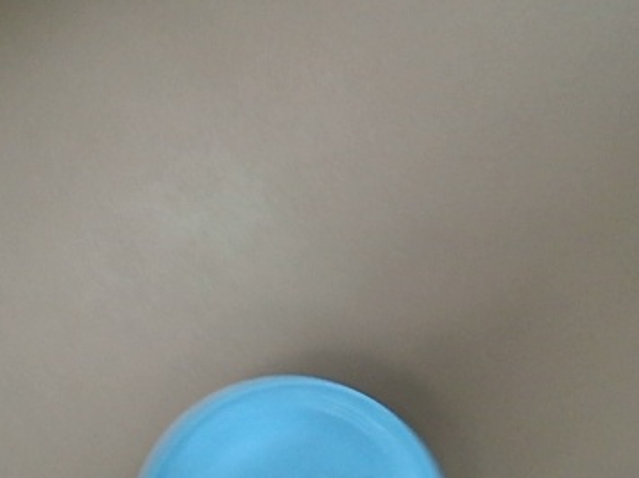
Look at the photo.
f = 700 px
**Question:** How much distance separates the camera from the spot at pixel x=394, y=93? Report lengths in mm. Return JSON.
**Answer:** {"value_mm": 474}

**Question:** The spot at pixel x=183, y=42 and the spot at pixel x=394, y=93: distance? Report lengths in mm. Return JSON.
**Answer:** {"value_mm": 146}

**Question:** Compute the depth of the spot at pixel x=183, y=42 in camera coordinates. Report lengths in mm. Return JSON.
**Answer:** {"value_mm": 461}

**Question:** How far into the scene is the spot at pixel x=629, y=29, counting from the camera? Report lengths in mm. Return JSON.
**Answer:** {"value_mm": 494}

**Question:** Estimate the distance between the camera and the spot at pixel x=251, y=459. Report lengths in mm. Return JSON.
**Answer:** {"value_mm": 441}

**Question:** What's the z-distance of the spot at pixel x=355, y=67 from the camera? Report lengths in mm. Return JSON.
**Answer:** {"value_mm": 472}

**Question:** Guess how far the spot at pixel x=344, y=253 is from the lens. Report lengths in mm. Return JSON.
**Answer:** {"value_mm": 462}

